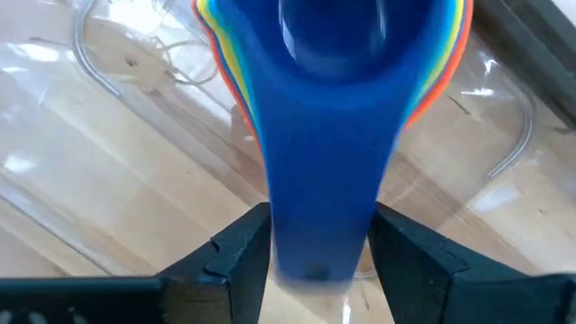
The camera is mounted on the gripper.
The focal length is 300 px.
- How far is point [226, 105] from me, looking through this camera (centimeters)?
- around 17 cm
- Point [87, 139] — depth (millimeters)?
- around 180 mm
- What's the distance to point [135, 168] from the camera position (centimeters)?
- around 18 cm
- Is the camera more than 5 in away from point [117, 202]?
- yes
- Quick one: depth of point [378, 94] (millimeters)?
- around 84 mm
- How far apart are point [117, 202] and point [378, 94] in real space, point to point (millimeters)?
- around 176 mm
